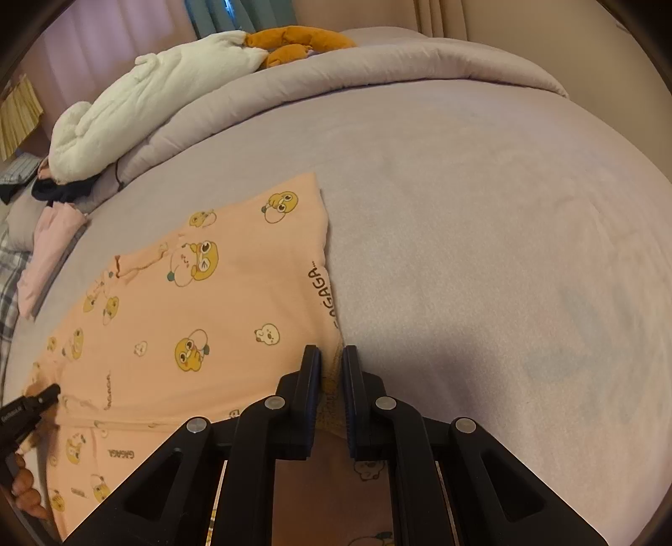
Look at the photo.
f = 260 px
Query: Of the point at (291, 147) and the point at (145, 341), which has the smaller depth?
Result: the point at (145, 341)
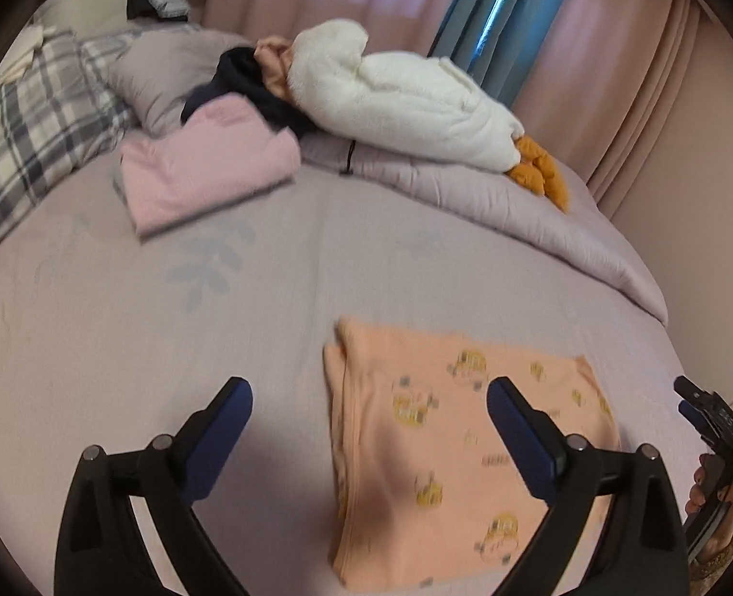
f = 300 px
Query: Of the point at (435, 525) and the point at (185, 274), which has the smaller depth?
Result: the point at (435, 525)
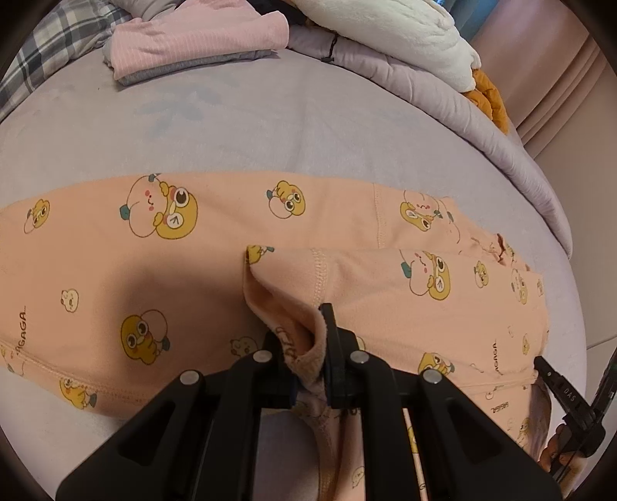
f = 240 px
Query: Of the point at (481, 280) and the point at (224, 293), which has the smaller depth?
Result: the point at (224, 293)
